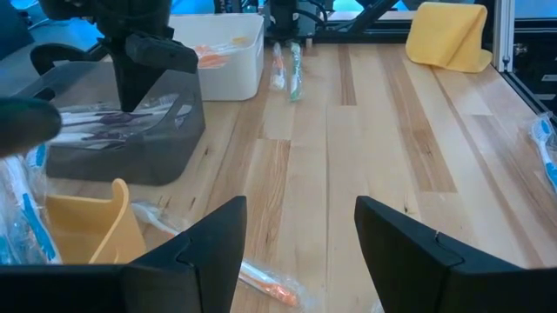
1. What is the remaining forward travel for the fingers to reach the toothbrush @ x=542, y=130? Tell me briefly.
21.6 centimetres ahead.
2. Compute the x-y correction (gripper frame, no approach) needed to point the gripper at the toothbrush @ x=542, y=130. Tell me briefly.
Move the gripper 29.0 centimetres right and 2.3 centimetres down.
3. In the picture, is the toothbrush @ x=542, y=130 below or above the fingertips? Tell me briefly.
In the picture, the toothbrush @ x=542, y=130 is above the fingertips.
